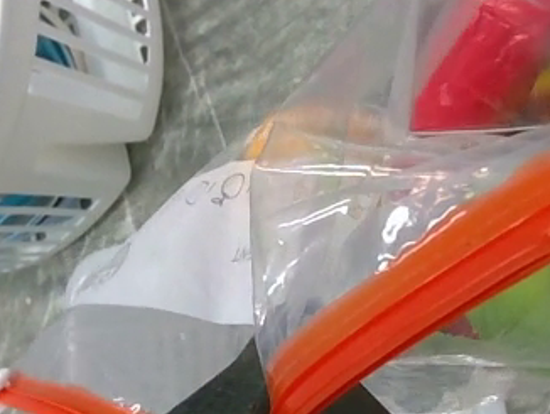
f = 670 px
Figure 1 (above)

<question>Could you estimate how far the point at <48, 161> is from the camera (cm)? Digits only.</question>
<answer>45.9</answer>
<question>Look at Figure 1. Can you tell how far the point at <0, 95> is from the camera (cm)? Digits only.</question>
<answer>39.3</answer>
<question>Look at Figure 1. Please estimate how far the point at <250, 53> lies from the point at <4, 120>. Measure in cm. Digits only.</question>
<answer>17.3</answer>
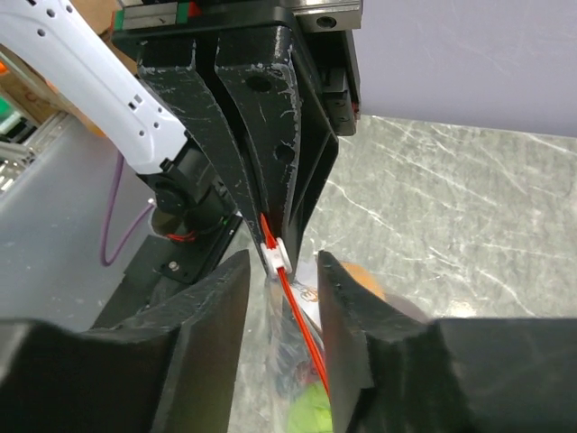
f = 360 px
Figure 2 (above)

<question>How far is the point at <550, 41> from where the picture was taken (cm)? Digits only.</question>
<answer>42.1</answer>
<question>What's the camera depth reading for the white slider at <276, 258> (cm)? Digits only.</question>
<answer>15.5</answer>
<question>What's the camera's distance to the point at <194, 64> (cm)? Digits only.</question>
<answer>10.4</answer>
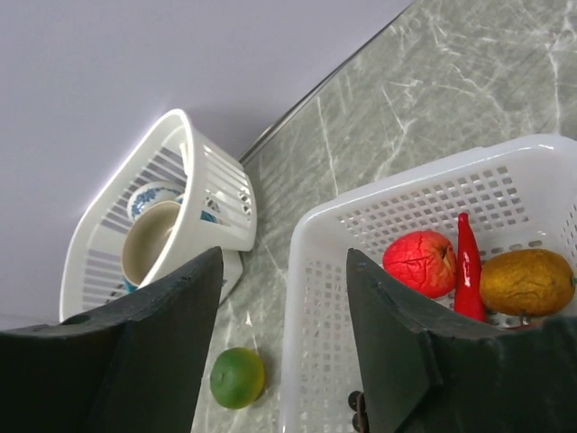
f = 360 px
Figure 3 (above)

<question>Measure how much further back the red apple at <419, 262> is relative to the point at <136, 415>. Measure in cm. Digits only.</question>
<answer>24.5</answer>
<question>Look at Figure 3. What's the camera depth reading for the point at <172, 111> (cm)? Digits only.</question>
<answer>60.2</answer>
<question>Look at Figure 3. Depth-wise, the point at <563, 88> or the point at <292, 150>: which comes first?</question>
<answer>point at <563, 88></answer>
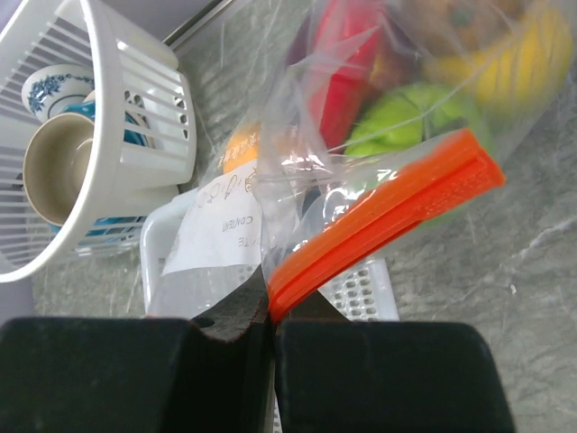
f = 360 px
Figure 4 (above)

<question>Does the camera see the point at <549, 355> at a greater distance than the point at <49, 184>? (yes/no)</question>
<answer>no</answer>
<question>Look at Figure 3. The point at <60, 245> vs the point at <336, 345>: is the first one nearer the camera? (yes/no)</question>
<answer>no</answer>
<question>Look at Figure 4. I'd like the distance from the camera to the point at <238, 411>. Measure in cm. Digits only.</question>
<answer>6.1</answer>
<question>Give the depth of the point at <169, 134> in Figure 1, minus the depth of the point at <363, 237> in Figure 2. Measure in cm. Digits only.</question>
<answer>6.9</answer>
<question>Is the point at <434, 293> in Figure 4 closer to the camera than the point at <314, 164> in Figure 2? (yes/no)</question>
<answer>no</answer>
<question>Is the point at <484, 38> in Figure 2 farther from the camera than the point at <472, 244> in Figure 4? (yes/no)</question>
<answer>yes</answer>
